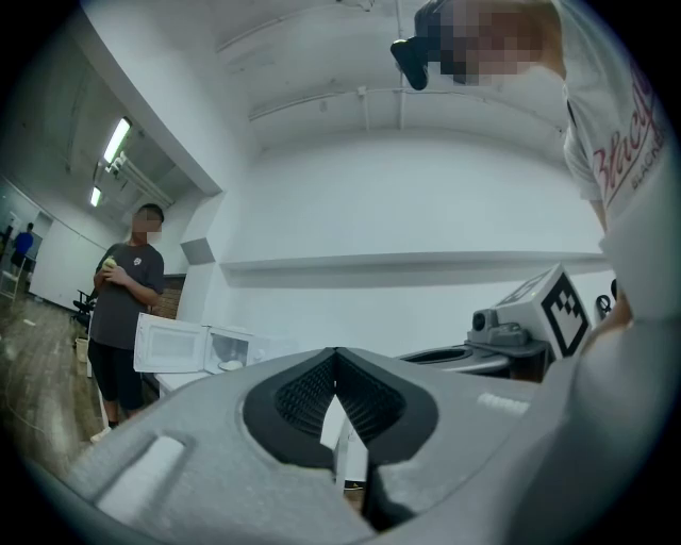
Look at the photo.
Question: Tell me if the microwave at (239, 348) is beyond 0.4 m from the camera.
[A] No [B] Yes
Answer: B

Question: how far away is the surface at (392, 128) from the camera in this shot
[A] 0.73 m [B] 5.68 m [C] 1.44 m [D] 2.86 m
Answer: C

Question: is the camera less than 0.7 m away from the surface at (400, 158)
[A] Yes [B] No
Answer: B

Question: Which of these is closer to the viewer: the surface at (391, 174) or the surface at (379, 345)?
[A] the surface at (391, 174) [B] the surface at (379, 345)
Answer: B

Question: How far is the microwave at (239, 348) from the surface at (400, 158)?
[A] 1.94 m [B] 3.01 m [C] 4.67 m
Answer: A

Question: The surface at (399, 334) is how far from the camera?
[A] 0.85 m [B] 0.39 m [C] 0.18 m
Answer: A

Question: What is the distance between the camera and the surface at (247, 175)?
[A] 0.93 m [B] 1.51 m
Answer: B

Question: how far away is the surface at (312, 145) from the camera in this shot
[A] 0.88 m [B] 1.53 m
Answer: B

